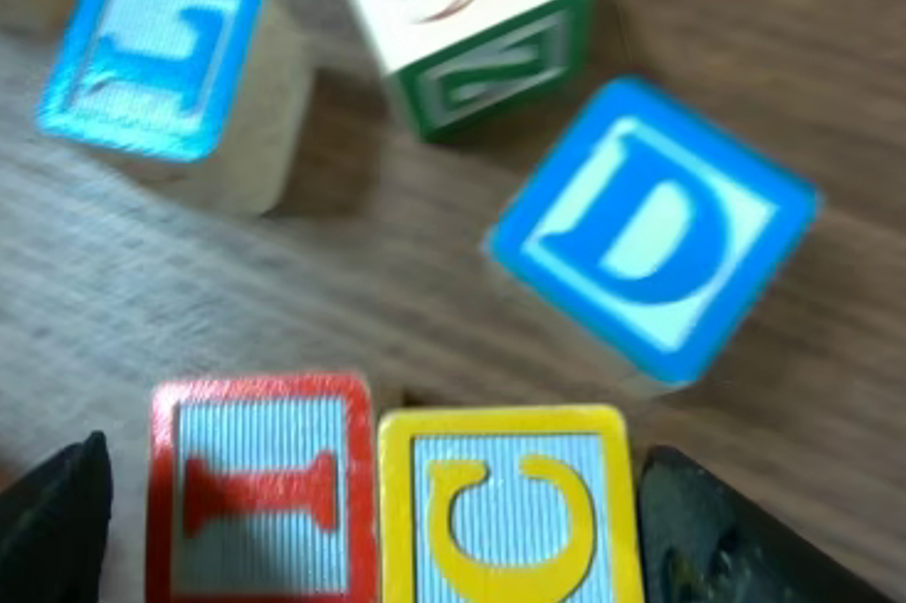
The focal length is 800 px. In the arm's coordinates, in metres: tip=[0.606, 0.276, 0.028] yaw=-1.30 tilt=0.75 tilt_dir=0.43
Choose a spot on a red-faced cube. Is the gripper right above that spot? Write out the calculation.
Red-faced cube: pixel (262, 554)
Going straight down, the gripper lands at: (370, 484)
Offset right in the image ≈ -0.013 m
Offset up in the image ≈ -0.008 m
Image right, in the arm's axes = (cos(yaw), sin(yaw)) = (cos(-1.30), sin(-1.30)) = (0.267, -0.964)
Image up, in the arm's axes = (-sin(yaw), cos(yaw)) = (0.964, 0.267)
Move = offset right · image right + offset up · image up = -0.013 · (0.267, -0.964) + (-0.008) · (0.964, 0.267) = (-0.011, 0.010) m
New position = tip + move = (0.606, 0.276) + (-0.011, 0.010) = (0.595, 0.286) m
Distance to move = √((-0.011)² + 0.010²) = 0.015 m
Lined up (within 0.02 m)? 0.015 < 0.02, so yes
